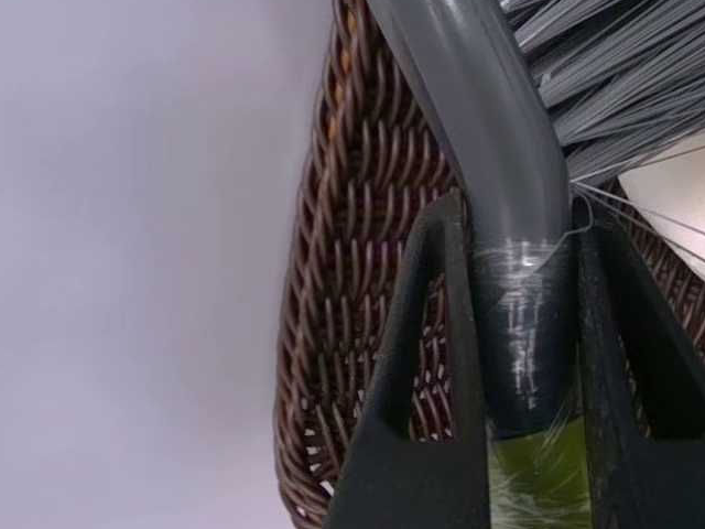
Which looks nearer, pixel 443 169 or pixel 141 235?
pixel 141 235

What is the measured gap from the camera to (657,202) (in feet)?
0.655

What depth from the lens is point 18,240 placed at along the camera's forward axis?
0.187 meters

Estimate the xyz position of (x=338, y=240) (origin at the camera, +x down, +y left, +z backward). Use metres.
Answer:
(-0.008, 0.003, -0.225)

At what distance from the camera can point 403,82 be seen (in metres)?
0.211

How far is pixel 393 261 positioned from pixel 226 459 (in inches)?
3.64

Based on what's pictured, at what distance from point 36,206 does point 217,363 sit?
0.079m

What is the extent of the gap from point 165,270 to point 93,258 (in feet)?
0.070

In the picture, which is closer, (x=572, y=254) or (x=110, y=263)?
(x=572, y=254)

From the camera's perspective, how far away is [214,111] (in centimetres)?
20.3

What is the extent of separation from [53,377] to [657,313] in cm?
17.0

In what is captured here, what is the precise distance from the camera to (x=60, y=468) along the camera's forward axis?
0.222 m

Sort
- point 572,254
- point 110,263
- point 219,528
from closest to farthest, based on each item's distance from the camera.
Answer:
point 572,254 → point 110,263 → point 219,528

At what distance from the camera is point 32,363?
20.3 cm

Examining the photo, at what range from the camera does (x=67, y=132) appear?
18.3cm

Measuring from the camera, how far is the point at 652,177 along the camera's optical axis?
0.652 feet

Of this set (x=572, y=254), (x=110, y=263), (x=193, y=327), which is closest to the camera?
(x=572, y=254)

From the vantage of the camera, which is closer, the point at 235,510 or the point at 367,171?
the point at 367,171

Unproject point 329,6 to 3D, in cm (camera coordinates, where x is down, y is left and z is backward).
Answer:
(-7.6, 0.6, -21.0)

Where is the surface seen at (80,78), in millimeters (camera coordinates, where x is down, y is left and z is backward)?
(-45, 64, -179)

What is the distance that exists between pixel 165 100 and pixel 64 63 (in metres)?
0.026

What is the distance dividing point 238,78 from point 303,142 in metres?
0.031

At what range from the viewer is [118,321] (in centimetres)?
21.3
